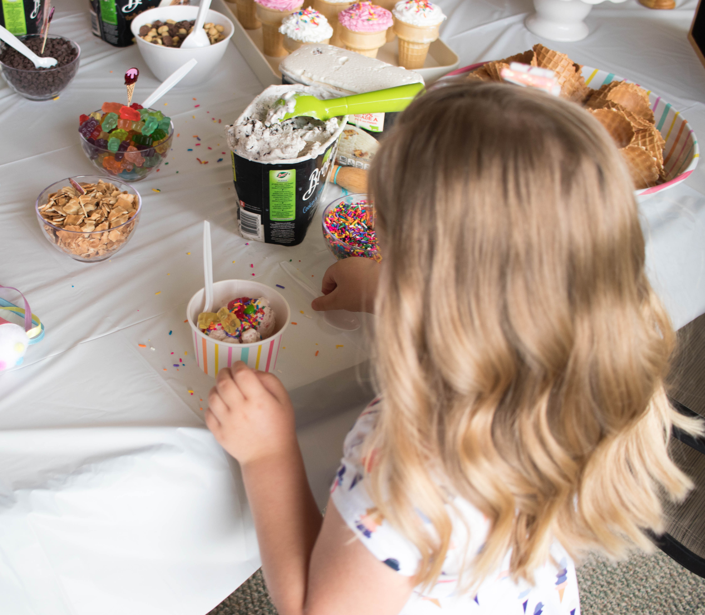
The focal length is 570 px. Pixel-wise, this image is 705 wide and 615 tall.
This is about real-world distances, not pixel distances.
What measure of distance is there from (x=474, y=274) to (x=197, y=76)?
932mm

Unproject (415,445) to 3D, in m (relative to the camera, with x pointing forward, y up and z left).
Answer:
(0.54, -0.13, -0.06)

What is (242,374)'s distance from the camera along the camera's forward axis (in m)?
0.66

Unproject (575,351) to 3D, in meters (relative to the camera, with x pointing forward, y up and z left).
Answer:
(0.51, -0.04, -0.20)

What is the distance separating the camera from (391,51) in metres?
1.45

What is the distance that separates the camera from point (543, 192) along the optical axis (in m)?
0.47

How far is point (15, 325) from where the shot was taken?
704 mm

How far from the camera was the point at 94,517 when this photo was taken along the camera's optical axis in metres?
0.60

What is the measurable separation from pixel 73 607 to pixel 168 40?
3.39 feet

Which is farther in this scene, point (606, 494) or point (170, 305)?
point (170, 305)

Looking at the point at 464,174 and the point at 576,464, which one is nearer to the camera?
the point at 464,174

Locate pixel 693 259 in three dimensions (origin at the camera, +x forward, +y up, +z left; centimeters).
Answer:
(104, 9, -62)

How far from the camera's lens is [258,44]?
1403 mm

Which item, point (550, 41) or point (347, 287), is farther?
point (550, 41)

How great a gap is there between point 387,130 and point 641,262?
0.57 metres

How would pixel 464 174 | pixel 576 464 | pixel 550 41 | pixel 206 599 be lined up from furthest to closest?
pixel 550 41, pixel 206 599, pixel 576 464, pixel 464 174

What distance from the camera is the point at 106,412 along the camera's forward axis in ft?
2.18

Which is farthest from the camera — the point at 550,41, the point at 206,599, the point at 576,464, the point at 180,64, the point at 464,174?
the point at 550,41

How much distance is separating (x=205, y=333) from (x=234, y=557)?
10.9 inches

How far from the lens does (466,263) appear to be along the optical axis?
488mm

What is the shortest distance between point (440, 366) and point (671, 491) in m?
0.41

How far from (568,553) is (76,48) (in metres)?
1.22

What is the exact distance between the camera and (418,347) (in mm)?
530
